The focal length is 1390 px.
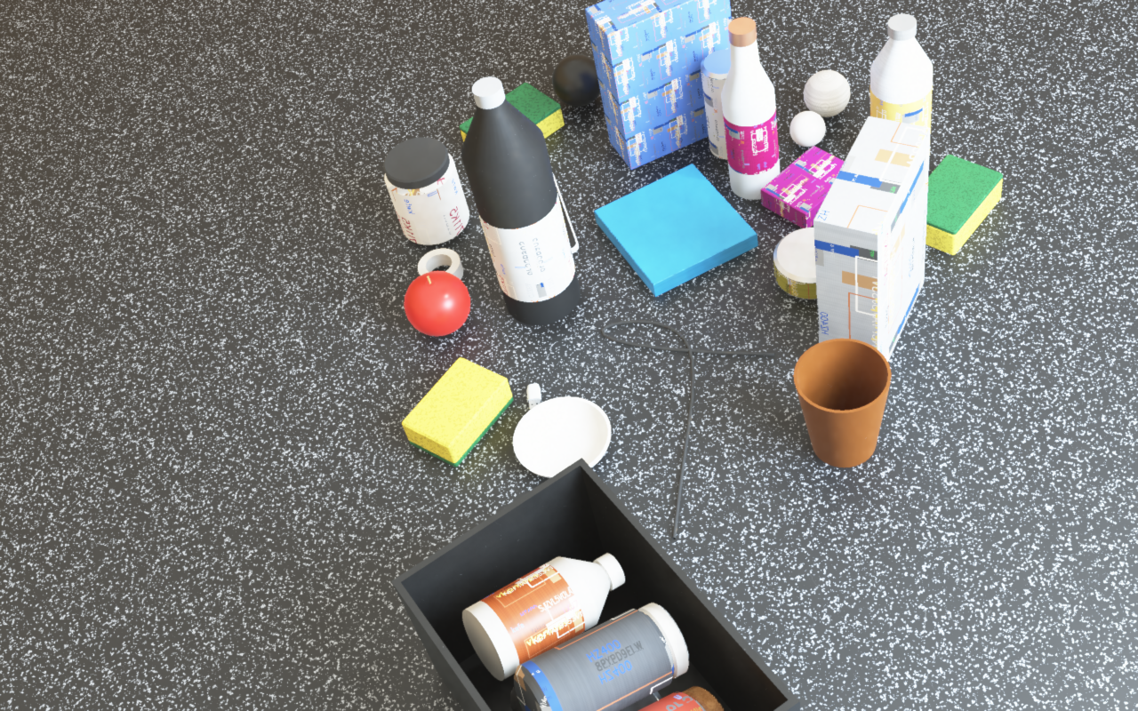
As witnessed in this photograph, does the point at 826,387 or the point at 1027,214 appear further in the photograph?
the point at 1027,214

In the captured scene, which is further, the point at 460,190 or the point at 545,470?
the point at 460,190

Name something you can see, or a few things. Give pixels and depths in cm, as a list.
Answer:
- sponge [458,411]: 147.3 cm

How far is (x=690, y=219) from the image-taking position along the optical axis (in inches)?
63.92

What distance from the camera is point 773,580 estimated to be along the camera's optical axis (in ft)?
4.344

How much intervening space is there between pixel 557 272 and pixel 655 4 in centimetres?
33.4

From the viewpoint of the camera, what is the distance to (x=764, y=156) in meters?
1.608

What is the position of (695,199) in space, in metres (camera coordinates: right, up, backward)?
(0.150, 0.184, -1.643)

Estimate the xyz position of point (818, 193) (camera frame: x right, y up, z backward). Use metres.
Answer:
(0.288, 0.188, -1.608)

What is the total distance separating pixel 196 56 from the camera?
6.688 ft

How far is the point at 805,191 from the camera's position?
161.3 centimetres

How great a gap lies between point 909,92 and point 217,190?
2.936ft

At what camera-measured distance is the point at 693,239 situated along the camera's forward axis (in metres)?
1.601

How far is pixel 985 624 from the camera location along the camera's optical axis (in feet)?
4.133

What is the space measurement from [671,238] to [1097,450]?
20.55 inches

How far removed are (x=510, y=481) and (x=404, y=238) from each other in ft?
1.336

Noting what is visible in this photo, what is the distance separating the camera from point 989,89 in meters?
1.712

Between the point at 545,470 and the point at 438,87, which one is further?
the point at 438,87
